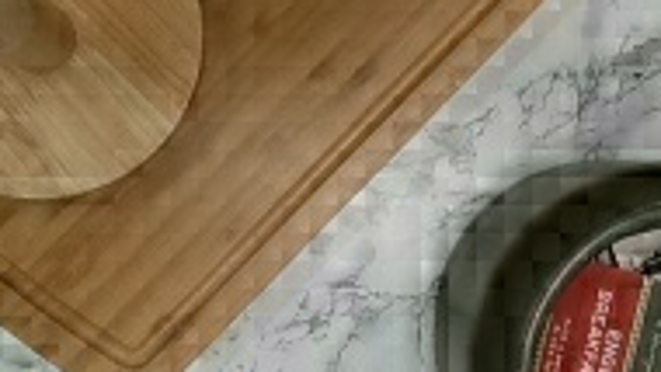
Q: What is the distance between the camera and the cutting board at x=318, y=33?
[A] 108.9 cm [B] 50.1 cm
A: B
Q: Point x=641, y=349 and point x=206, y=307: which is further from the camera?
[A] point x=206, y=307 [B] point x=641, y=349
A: A
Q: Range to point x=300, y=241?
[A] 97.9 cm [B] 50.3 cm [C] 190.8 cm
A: B
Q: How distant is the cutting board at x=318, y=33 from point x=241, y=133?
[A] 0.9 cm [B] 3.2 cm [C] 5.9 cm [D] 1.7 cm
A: C
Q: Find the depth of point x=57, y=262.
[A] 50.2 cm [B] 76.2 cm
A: A
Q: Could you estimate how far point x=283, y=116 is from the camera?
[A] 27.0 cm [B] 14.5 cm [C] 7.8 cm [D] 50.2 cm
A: D
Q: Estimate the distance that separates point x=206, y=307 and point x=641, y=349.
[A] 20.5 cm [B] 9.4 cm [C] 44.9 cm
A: A
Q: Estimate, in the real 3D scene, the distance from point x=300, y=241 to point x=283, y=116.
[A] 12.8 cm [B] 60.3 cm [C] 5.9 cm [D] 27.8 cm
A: C
